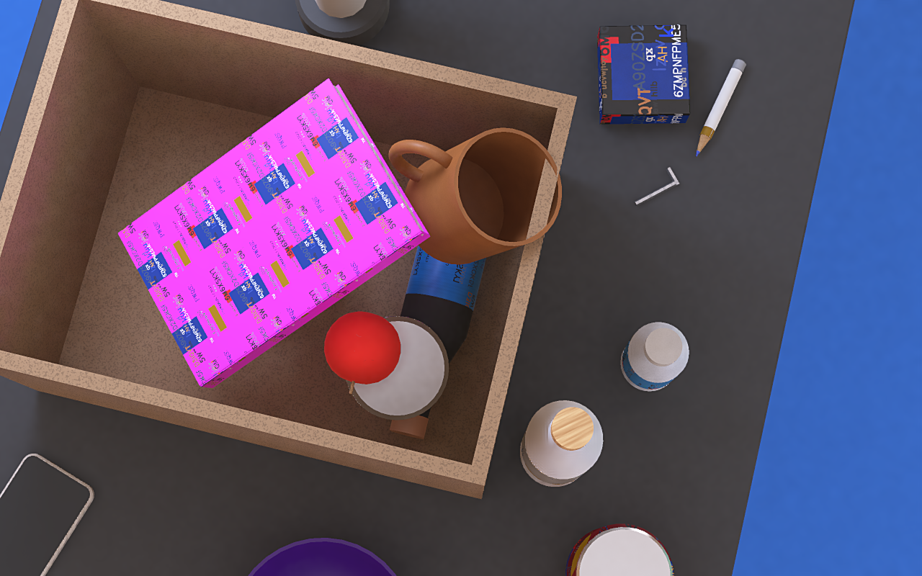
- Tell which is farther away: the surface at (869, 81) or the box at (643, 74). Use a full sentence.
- Of the surface at (869, 81) and the box at (643, 74), the one farther from the camera is the surface at (869, 81).
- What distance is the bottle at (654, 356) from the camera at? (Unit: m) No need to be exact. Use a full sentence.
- The estimated depth of the bottle at (654, 356) from the camera is 1.2 metres.
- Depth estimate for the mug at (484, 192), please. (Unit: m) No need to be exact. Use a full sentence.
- Measured from the camera, the mug at (484, 192) is 1.2 metres away.
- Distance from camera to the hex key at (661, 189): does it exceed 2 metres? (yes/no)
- no
